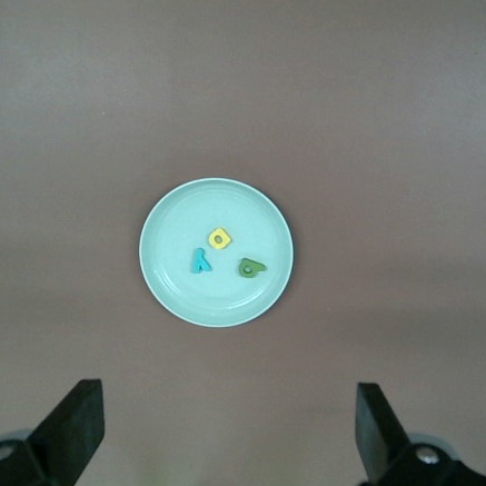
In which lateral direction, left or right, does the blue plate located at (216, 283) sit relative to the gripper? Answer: left
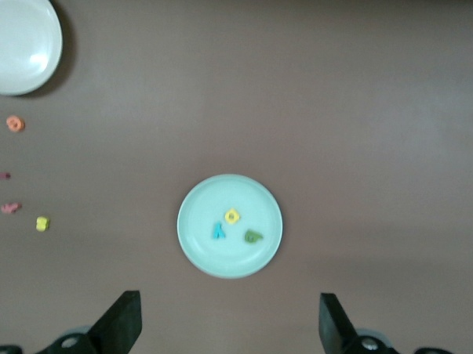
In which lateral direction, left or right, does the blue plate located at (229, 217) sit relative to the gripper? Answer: left
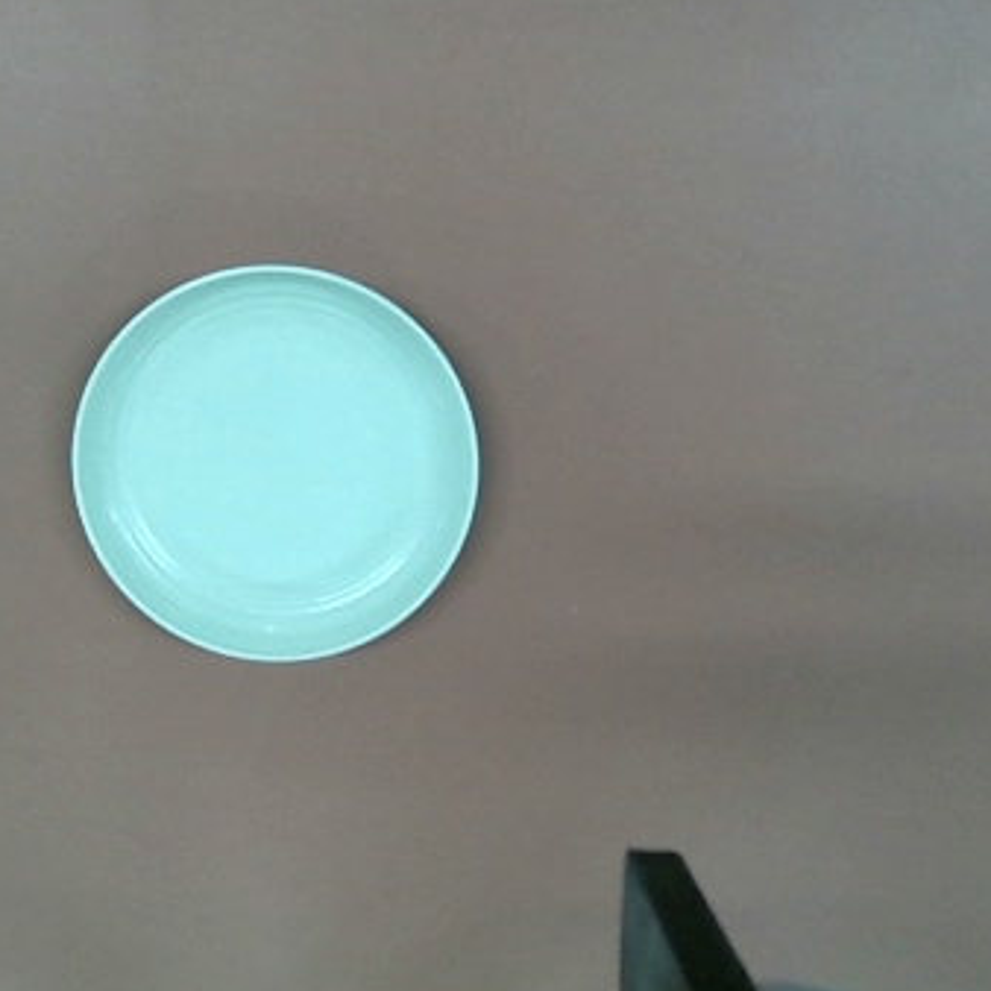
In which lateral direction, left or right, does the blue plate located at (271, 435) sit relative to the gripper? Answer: left
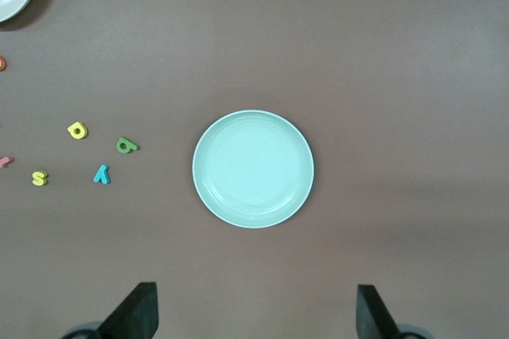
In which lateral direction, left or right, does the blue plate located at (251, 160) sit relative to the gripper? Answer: left
